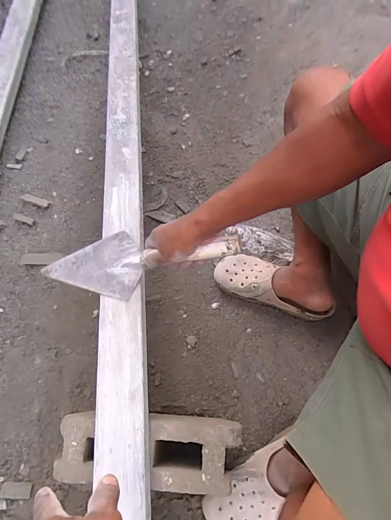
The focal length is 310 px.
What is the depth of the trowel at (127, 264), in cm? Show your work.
Edge pixels: (41, 272), (239, 248)
True span ≈ 35.9 cm
Apparent span = sqrt((239 - 41)^2 + (272 - 248)^2) = 199 px
Depth = focal length * true span / apparent span = 310 * 35.9 / 199 = 55.9 cm
